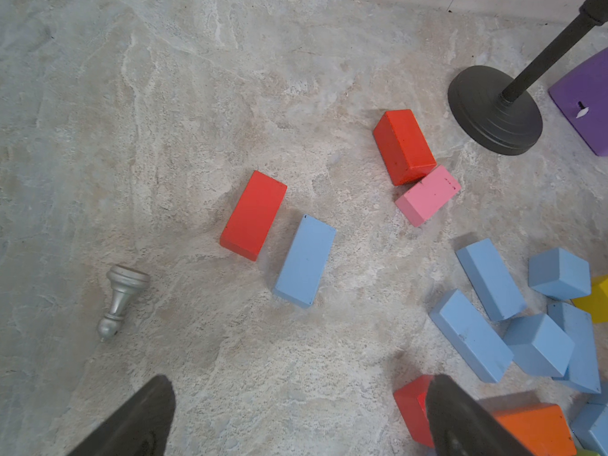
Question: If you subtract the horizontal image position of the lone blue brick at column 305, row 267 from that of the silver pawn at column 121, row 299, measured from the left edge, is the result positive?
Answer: No.

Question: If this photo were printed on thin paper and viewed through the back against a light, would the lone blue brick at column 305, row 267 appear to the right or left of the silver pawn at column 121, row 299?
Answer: Left.

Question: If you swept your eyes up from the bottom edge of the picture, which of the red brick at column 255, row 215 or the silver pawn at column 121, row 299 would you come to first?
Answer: The silver pawn.

